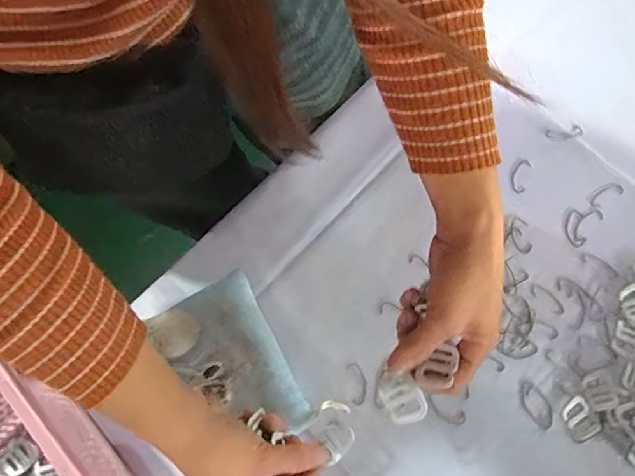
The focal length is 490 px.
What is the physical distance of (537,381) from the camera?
17.62 inches

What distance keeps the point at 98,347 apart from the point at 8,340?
0.150 ft

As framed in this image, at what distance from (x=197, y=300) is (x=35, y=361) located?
0.19m

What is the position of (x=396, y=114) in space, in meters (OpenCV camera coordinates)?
(0.052, -0.081, 0.318)

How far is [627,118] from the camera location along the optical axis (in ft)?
1.67

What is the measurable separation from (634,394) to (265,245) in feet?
1.24

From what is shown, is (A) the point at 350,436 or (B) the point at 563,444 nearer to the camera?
(A) the point at 350,436

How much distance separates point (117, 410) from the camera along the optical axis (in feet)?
1.04

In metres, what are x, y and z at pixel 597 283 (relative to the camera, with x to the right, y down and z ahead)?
(0.274, 0.045, 0.465)

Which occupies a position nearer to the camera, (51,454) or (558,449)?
(51,454)

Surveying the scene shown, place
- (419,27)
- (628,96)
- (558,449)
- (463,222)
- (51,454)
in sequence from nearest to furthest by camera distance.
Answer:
(419,27) < (463,222) < (51,454) < (558,449) < (628,96)

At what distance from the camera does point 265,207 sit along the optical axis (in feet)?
1.76

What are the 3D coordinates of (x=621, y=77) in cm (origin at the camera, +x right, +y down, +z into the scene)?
(34.1, -17.9, 52.9)

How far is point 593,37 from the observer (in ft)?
1.81

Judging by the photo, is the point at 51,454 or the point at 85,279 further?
the point at 51,454

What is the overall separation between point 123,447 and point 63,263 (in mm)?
243

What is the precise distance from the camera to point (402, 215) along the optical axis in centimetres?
50.6

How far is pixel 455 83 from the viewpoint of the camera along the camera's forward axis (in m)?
0.29

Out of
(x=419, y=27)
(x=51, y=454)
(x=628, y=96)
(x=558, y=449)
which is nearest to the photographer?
(x=419, y=27)

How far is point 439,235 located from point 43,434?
12.48 inches

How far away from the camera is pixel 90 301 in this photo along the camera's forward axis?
31.6cm

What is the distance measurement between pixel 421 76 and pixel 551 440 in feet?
1.14

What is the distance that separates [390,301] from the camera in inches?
19.05
